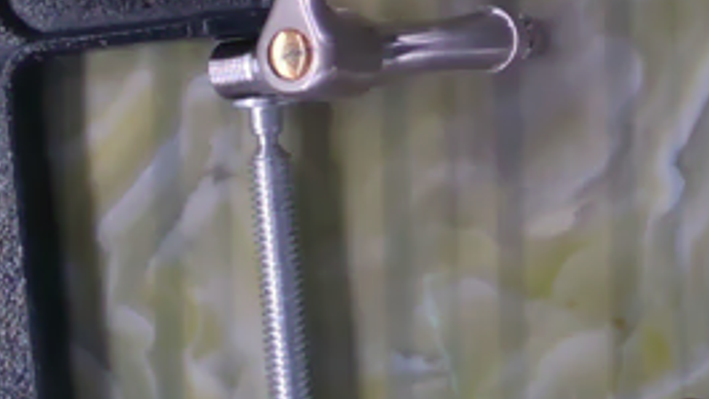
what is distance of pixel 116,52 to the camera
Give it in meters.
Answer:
0.435 m
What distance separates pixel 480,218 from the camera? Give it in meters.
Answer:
0.426 m
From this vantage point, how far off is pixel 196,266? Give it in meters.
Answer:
0.440 m
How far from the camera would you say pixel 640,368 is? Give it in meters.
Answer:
0.425 m
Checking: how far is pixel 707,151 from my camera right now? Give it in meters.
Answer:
0.415 m
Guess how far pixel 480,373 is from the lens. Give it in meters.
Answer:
0.431 m
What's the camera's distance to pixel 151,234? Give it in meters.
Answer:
0.440 m
